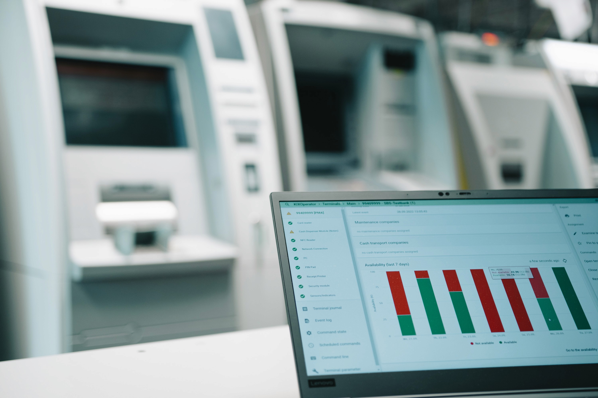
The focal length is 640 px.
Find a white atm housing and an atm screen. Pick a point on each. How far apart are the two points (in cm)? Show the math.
White atm housing: pixel (513, 119), depth: about 224.0 cm
Atm screen: pixel (119, 104), depth: about 169.8 cm
Gap across the image: about 122.9 cm
Depth gap = 224.0 - 169.8 = 54.2 cm
Straight-line distance = sqrt(gap across the image^2 + depth gap^2) = sqrt(122.9^2 + 54.2^2) = 134.3 cm
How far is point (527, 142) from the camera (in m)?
2.262
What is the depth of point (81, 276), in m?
1.338
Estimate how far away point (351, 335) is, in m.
0.663
